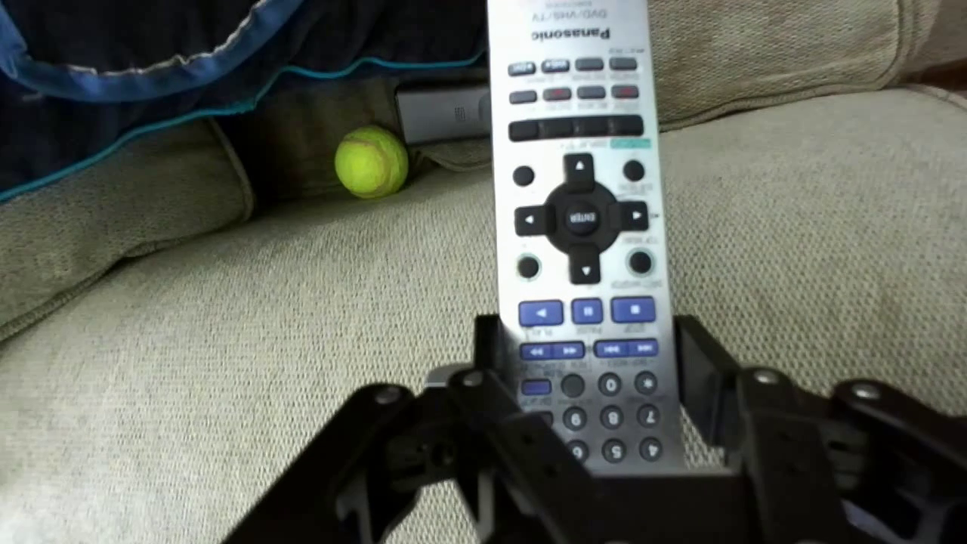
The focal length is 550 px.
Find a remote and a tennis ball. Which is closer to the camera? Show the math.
Remote: pixel (582, 258), depth ≈ 16.7 cm
Tennis ball: pixel (371, 152), depth ≈ 47.0 cm
Depths: 16.7 < 47.0
Closer to the camera: remote
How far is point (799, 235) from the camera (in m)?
0.248
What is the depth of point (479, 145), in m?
0.483
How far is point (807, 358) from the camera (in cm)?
21.7
